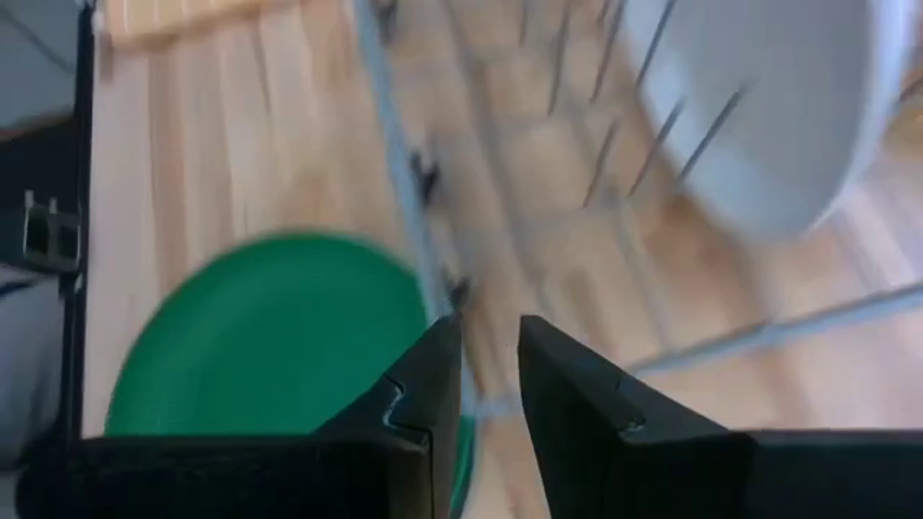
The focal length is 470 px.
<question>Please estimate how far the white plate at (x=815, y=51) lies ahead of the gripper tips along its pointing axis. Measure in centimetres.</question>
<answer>Approx. 11.2 cm.</answer>
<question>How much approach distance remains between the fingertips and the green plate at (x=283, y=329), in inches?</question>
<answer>I'd say 8.2 in.</answer>
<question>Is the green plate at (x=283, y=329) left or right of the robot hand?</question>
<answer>Hmm, left.</answer>
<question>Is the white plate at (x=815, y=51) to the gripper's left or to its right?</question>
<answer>Confirmed: right.</answer>
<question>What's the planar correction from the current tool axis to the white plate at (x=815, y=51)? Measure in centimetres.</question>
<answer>Move 13.4 cm right and 6.7 cm up.</answer>
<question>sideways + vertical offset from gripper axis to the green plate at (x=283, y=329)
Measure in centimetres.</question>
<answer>You'd move 14.2 cm left and 11.6 cm down.</answer>
